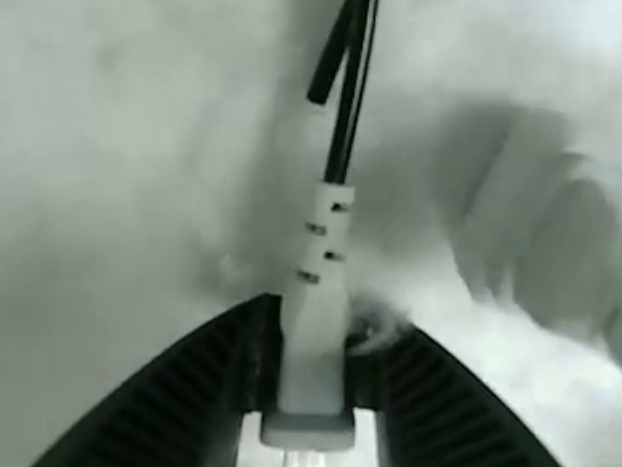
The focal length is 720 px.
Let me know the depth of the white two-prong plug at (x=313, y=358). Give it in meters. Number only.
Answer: 0.115
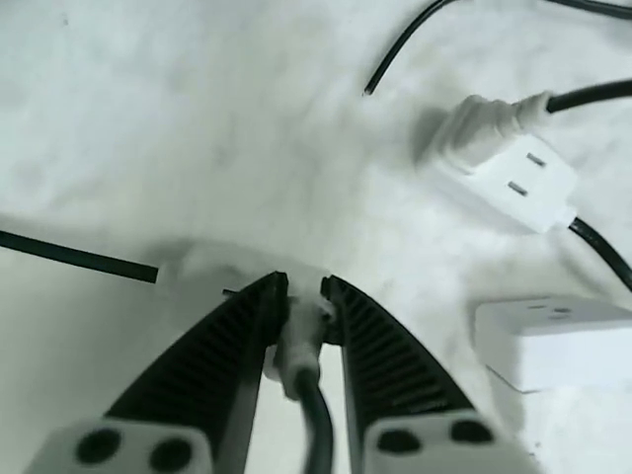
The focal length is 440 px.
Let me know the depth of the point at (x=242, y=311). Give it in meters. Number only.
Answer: 0.118
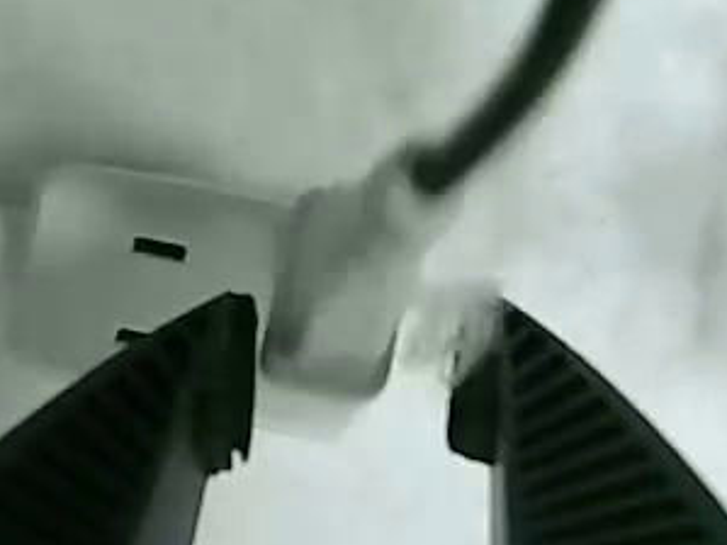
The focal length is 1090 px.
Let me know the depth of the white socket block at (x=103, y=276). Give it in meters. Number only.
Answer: 0.146
